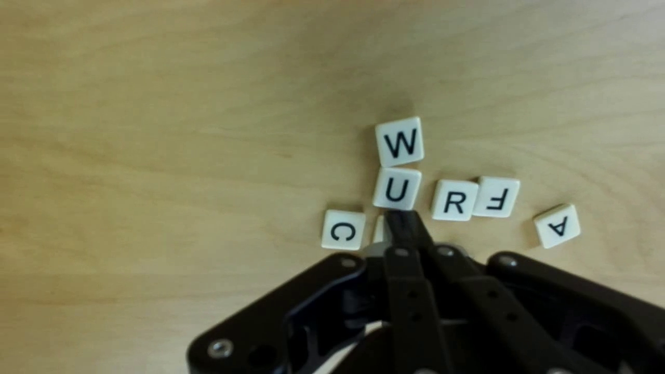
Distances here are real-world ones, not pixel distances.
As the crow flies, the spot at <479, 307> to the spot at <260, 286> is 0.122 metres.
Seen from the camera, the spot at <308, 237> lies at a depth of 0.179 metres.
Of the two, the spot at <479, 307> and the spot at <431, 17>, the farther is the spot at <431, 17>.
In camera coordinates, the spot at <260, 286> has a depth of 0.189 metres.
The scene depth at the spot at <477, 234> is 0.186 metres.
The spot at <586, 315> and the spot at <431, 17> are 0.111 metres apart.
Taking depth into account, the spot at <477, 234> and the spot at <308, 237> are 0.082 metres apart.
